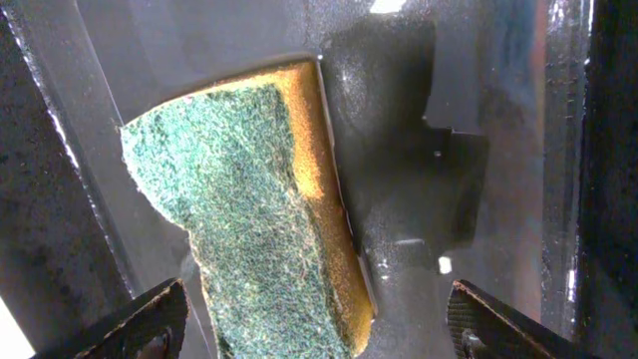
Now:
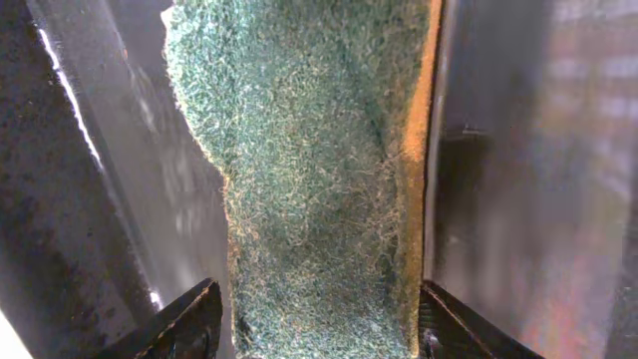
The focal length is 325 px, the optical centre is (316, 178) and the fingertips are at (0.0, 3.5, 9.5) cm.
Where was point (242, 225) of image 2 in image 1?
[206, 264]
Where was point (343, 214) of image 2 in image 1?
[268, 246]
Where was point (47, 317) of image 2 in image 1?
[49, 319]
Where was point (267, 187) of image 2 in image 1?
[212, 235]
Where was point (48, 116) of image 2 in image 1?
[58, 180]
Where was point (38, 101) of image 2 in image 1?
[51, 170]
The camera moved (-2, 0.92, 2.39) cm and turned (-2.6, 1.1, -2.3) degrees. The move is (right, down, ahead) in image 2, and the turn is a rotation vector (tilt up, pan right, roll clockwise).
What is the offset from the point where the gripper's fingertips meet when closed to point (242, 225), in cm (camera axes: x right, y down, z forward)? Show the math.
Match in image 1: (206, 264)
Lens distortion: small
Without the rotation = (206, 264) rotated by (2.6, -1.1, 2.3) degrees = (197, 244)
Shift in x = 197 - 242 = -45 px
Pixels from centre = 197 - 316 = -119 px
Depth = (focal length × move right - pixels from centre × move ahead) / shift = (325 × (-2) - (-119) × 2.39) / (-45) = (-650 - (-284.41)) / (-45) = -365.59 / (-45) = 8.1 cm
Right of the camera = (x - centre x) × depth / focal length = (242 - 316) × 8.1 / 325 = -1.8 cm
Down from the camera = (y - centre y) × depth / focal length = (225 - 178) × 8.1 / 325 = 1.2 cm
Offset = (right, down, depth) - fingertips = (-1.8, 1.2, 8.1) - (0.0, 3.5, 9.5) = (-1.8, -2.3, -1.4) cm
Would closing now pinch that exact spot? no
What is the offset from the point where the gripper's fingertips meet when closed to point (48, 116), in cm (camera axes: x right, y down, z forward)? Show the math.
Match in image 1: (58, 180)
Lens distortion: small
Without the rotation = (58, 180) rotated by (2.6, -1.1, 2.3) degrees = (48, 154)
Shift in y = 154 - 116 = 38 px
Pixels from centre = 154 - 178 = -24 px
Depth = (focal length × move down - pixels from centre × move ahead) / shift = (325 × 0.92 - (-24) × 2.39) / 38 = (299 - (-57.36)) / 38 = 356.36 / 38 = 9.4 cm
Right of the camera = (x - centre x) × depth / focal length = (48 - 316) × 9.4 / 325 = -7.8 cm
Down from the camera = (y - centre y) × depth / focal length = (116 - 178) × 9.4 / 325 = -1.8 cm
Offset = (right, down, depth) - fingertips = (-7.8, -1.8, 9.4) - (0.0, 3.5, 9.5) = (-7.8, -5.3, -0.1) cm
Would closing now pinch that exact spot? no
